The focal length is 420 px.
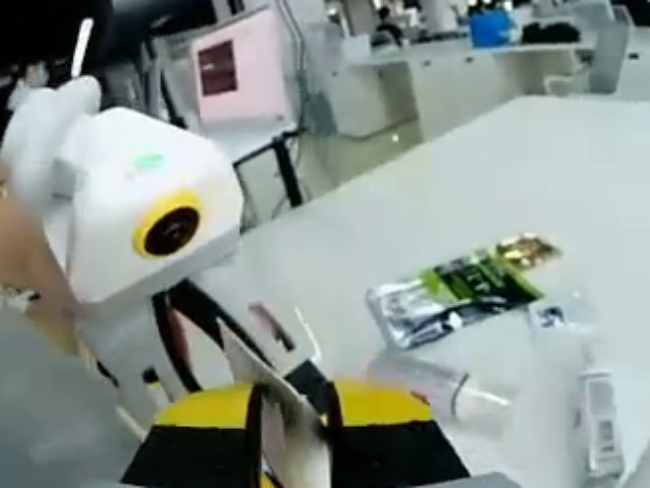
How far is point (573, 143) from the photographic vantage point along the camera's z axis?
691mm

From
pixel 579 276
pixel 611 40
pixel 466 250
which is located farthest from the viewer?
pixel 611 40

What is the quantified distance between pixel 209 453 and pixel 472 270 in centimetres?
42.0

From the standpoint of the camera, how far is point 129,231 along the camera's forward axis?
0.121m

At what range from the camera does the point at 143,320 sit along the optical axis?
0.519ft

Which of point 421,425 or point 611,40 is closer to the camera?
point 421,425

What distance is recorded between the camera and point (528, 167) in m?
0.657

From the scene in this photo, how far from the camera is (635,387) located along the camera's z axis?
0.807 feet

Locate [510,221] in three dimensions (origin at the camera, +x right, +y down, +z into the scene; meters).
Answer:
(0.249, -0.026, 0.526)

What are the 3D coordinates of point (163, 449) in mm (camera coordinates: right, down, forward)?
(-32, 43, 74)

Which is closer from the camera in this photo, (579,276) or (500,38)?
(579,276)

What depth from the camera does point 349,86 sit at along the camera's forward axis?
374.1 centimetres

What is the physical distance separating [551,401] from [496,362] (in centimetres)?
6.6

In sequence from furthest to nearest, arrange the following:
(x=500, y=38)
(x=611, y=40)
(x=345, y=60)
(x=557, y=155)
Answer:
(x=345, y=60) > (x=500, y=38) > (x=611, y=40) > (x=557, y=155)

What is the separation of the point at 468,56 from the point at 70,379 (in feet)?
9.344

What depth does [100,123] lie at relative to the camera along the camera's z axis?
0.123m

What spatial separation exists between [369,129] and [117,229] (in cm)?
402.2

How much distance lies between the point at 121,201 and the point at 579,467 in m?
0.302

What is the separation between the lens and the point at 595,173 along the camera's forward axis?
56.5 cm

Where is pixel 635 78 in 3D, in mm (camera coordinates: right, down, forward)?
(1602, -776, 1582)

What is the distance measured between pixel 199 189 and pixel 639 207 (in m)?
0.561

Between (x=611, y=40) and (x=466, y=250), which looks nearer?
(x=466, y=250)

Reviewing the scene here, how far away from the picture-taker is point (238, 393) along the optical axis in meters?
0.100
